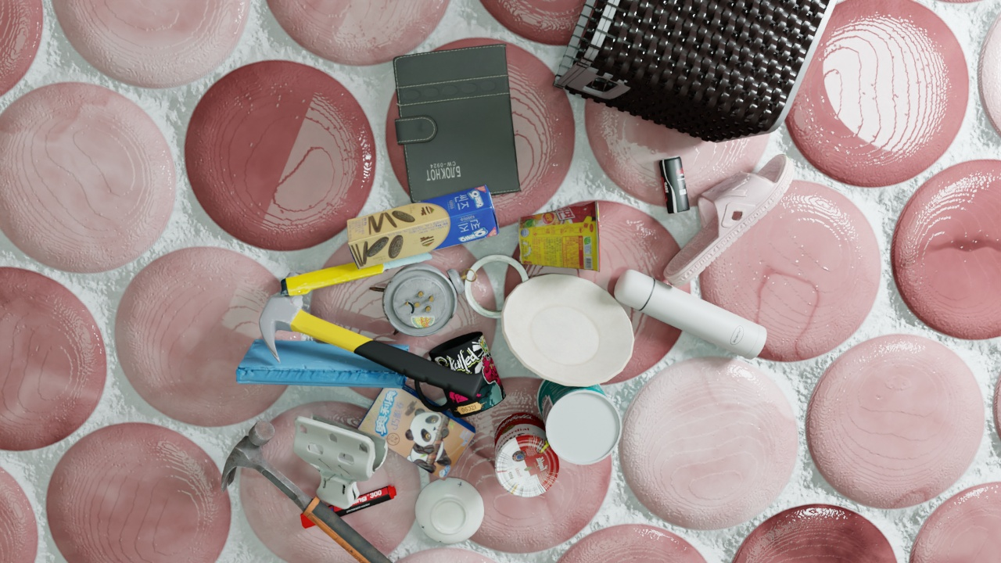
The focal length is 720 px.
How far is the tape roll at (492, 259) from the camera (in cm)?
104.6
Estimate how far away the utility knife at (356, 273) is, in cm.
101.9
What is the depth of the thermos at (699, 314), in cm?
104.0
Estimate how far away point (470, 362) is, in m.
0.984
